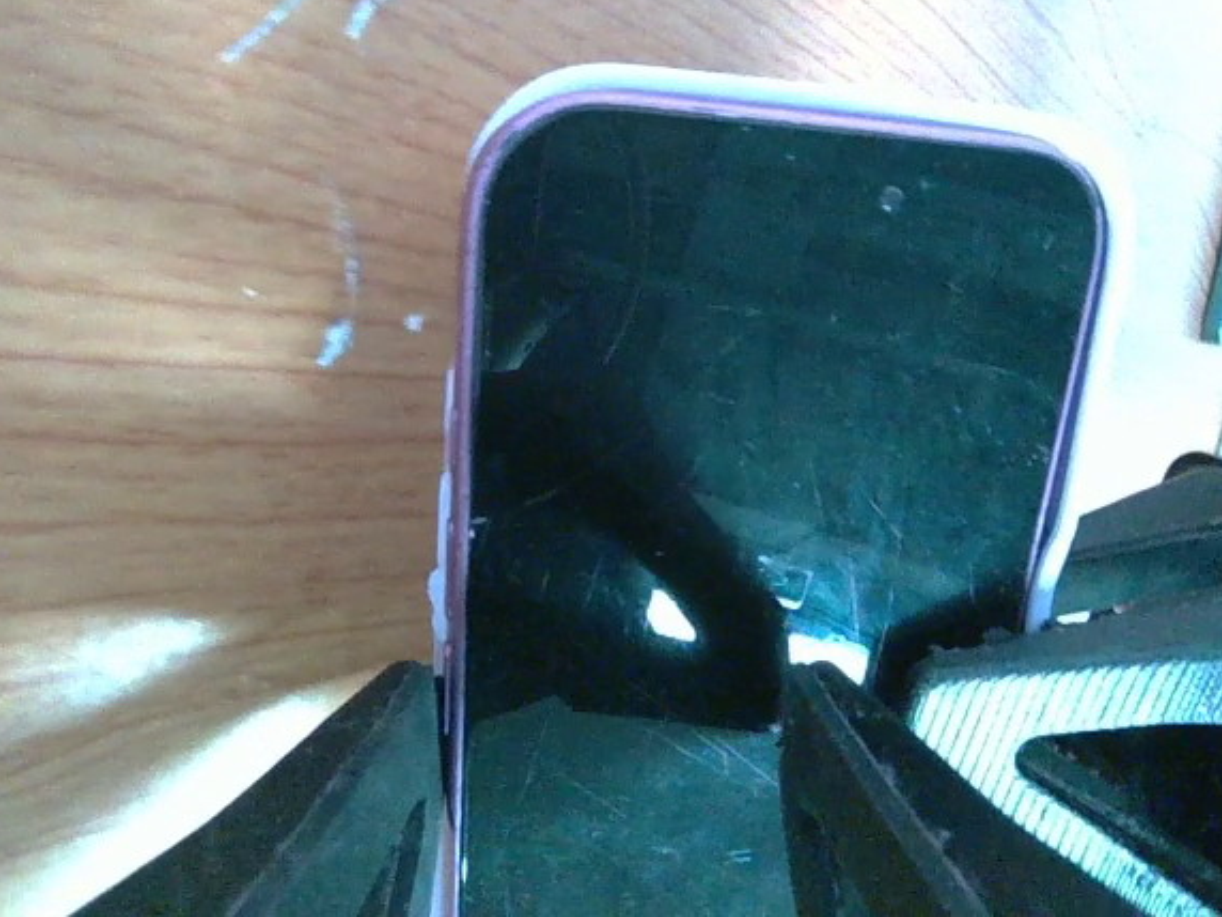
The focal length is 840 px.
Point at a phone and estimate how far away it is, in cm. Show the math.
Location: (782, 338)
Opposite edges: (444, 480), (1067, 538)
Apparent size = sqrt((1067 - 444)^2 + (538 - 480)^2) = 626 px
Actual size ≈ 7.6 cm
Distance = focal length * actual size / apparent size = 840 * 7.6 / 626 = 10.2 cm
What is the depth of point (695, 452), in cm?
9.5
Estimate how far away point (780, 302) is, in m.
0.092
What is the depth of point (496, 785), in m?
0.100
